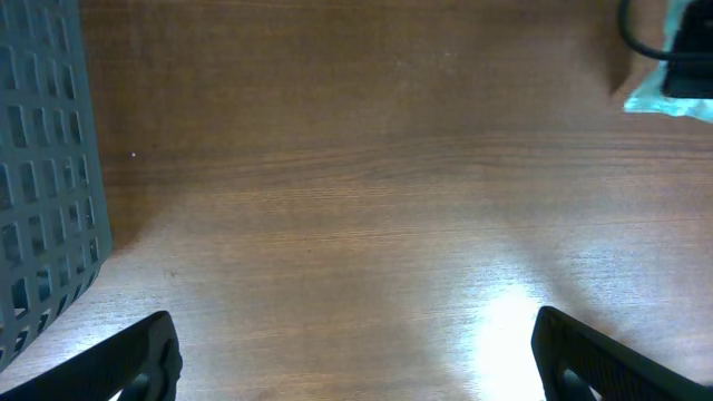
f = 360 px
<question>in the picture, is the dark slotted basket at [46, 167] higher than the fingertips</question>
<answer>yes</answer>
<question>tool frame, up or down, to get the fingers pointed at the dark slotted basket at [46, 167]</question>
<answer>down</answer>
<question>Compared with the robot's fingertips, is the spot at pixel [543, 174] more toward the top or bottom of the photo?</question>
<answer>top</answer>
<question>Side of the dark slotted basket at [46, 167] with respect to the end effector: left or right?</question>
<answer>left</answer>
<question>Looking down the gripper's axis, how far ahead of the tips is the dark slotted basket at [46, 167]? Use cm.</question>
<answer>about 18.1cm</answer>
